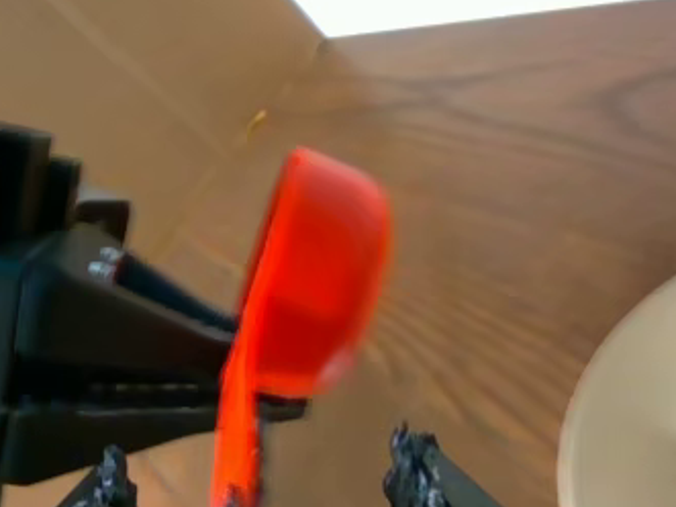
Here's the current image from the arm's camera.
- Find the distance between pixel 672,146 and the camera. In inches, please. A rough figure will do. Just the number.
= 17
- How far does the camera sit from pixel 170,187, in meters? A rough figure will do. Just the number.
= 0.88
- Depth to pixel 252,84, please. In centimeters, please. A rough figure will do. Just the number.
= 91
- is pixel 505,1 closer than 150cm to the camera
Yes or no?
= yes
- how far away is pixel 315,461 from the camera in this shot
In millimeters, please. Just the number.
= 465
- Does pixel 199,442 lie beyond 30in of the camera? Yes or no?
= no
